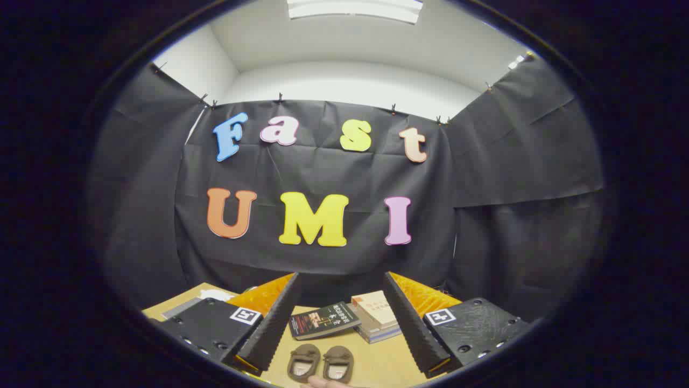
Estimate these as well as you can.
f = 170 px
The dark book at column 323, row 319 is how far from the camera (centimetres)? From the lens, the dark book at column 323, row 319 is about 48.1 cm away.
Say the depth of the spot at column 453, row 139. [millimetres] Seen from the camera, the spot at column 453, row 139 lies at a depth of 1003 mm.
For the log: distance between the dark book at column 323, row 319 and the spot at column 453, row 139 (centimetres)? The Euclidean distance from the dark book at column 323, row 319 to the spot at column 453, row 139 measures 139.7 cm.
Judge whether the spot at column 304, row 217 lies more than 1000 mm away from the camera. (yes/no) no
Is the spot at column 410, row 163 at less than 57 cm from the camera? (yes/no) no
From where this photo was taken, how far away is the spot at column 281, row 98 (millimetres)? The estimated depth of the spot at column 281, row 98 from the camera is 985 mm.
